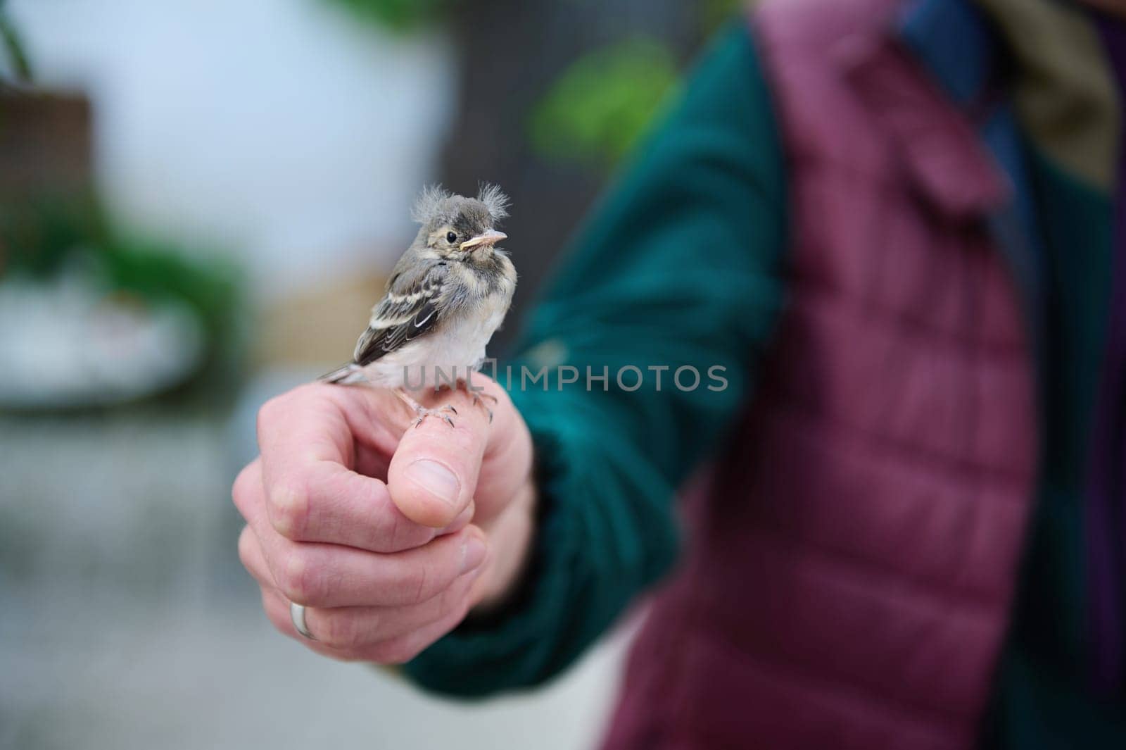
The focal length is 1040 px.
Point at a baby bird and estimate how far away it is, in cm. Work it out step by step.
Location: (438, 300)
Opposite edges: (395, 392), (492, 185)
Size in pixels = sqrt((492 - 395)**2 + (392 - 185)**2) = 229 px
Actual size ~ 7.0 cm
Distance = focal length * actual size / size in pixels = 1040 * 7.0 / 229 = 31.8 cm
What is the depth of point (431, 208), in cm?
31.5
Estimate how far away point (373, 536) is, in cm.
30.3
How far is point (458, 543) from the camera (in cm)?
32.1
